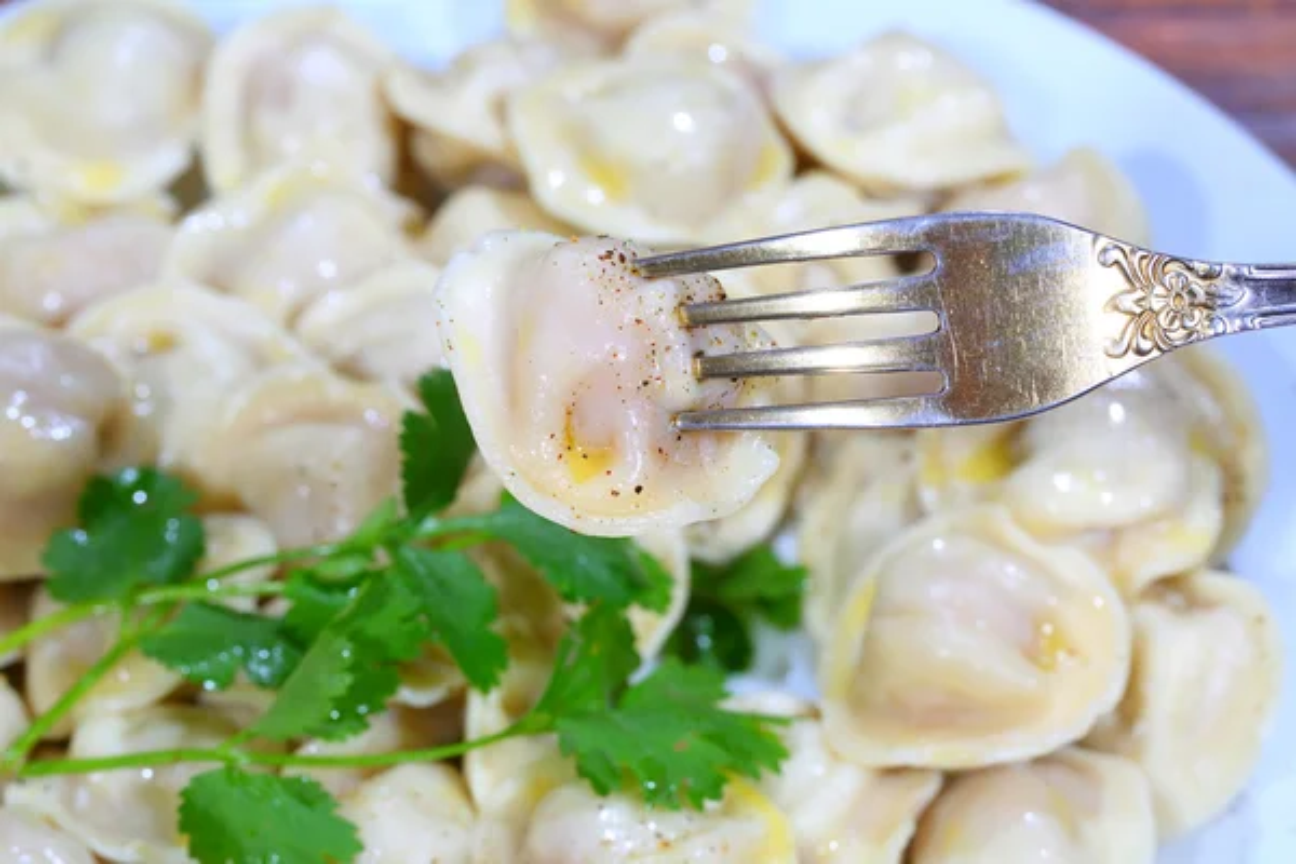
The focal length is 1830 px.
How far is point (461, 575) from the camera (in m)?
0.225
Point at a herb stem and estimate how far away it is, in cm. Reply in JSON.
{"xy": [262, 757], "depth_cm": 21.9}
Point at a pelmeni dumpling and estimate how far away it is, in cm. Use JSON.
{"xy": [595, 383], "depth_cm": 20.0}
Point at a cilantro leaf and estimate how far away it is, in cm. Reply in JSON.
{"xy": [670, 739], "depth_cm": 21.9}
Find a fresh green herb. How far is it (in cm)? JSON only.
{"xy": [126, 538], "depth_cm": 23.7}
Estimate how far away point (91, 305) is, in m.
0.278
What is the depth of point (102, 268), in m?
0.282
